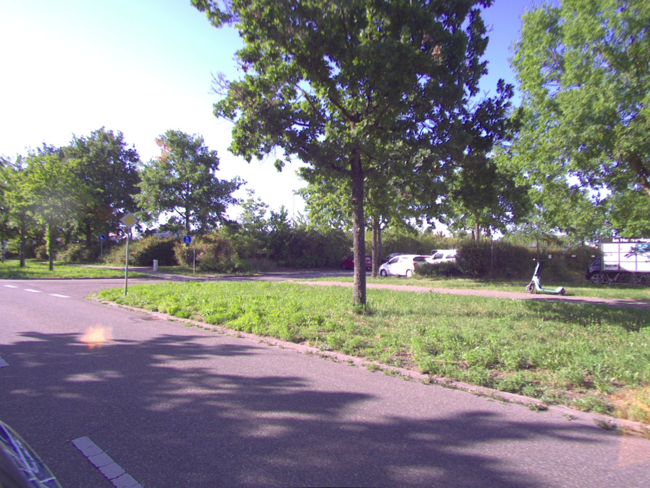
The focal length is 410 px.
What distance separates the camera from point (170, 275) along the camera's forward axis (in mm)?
30268

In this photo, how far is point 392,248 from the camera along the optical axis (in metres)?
44.9

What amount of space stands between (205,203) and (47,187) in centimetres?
972

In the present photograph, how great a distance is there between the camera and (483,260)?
20.6 m

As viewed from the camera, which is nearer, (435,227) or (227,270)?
(435,227)

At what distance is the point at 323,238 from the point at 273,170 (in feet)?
93.3

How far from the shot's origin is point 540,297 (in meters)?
13.2

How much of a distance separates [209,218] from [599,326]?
29.4m

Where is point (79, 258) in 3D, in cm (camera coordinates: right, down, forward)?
(-2783, 161, 4678)

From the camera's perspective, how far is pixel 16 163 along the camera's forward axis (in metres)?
33.3

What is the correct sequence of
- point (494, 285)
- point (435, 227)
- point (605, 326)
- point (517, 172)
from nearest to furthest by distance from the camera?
point (605, 326) → point (517, 172) → point (494, 285) → point (435, 227)

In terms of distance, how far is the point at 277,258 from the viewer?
38175 mm

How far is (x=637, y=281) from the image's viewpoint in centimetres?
1697

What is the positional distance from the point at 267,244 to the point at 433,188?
2816 cm

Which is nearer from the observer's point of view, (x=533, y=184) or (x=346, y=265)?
(x=533, y=184)

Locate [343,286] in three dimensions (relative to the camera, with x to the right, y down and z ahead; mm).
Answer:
(843, 1849, 18236)

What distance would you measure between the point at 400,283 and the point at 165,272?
2050cm

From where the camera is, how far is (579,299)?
12402mm

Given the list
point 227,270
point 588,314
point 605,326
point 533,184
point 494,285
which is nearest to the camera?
point 605,326

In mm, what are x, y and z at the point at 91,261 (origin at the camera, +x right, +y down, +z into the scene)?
(-25346, 1803, 44830)

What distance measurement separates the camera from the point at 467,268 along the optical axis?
2092 centimetres

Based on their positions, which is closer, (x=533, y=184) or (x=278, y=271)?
(x=533, y=184)

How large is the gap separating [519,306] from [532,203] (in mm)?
9925
